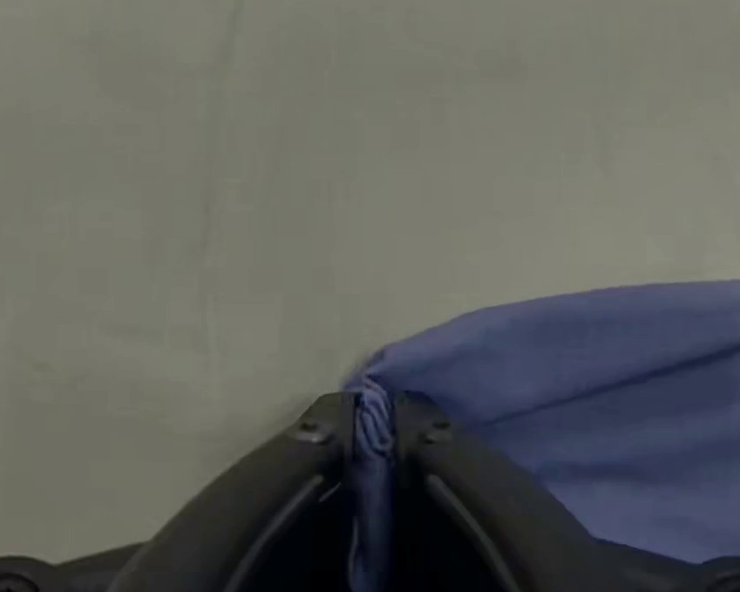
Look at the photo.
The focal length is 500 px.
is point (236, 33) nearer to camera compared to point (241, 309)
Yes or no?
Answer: No.
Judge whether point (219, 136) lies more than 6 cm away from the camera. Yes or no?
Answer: Yes.
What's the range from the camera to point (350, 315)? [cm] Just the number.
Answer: 12.6
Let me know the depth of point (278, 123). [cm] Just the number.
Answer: 14.0
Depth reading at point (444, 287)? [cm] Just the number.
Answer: 13.0
